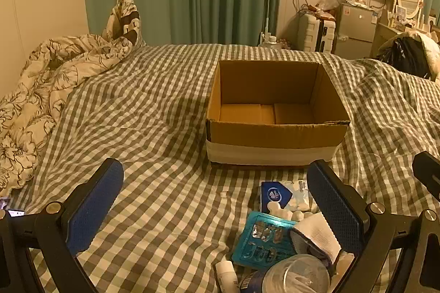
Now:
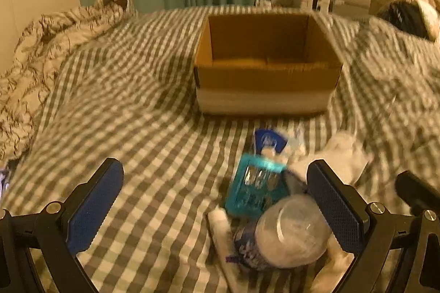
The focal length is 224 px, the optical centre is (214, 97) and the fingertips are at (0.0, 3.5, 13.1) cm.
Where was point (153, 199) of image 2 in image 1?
[166, 253]
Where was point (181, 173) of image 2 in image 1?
[191, 226]
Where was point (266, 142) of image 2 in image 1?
[272, 195]
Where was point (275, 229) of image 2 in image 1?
[280, 281]
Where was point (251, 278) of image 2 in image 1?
out of view
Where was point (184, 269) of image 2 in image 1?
out of view
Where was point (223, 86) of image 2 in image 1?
[234, 140]
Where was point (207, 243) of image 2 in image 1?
[215, 292]
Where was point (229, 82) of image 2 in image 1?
[240, 137]
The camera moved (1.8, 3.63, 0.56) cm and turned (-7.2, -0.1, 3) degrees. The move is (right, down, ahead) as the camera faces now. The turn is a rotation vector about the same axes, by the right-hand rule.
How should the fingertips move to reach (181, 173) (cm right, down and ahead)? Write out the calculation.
In image 1: (191, 226)
Lens distortion: too large to triangulate
Depth ≈ 24.2 cm
Right of the camera ≈ -3.9 cm
Down from the camera ≈ 8.7 cm
Offset = (right, down, depth) − fingertips = (-3.9, 8.7, 24.2) − (0.0, 3.5, 13.1) = (-3.9, 5.2, 11.1) cm
If I closed now, would that point be between the fingertips? no
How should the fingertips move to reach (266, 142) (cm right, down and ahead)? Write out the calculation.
In image 1: (272, 195)
Lens distortion: too large to triangulate
Depth ≈ 30.3 cm
Right of the camera ≈ 7.2 cm
Down from the camera ≈ 6.3 cm
Offset = (right, down, depth) − fingertips = (7.2, 6.3, 30.3) − (0.0, 3.5, 13.1) = (7.2, 2.8, 17.2) cm
If I closed now, would that point be between the fingertips? no
